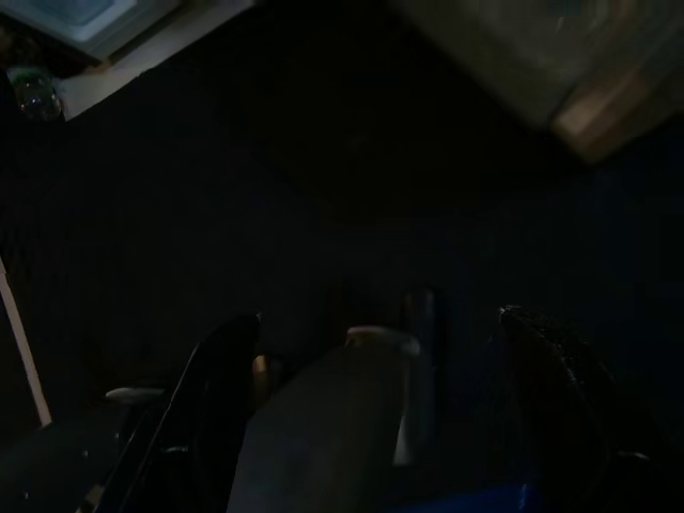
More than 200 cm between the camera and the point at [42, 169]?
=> Nope.
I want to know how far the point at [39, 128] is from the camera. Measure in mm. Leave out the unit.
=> 944
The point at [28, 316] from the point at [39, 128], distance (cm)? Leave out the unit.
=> 41.8
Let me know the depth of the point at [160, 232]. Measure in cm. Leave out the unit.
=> 85.0
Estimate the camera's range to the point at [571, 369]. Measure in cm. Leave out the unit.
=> 7.8
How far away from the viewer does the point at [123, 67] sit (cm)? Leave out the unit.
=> 86.6
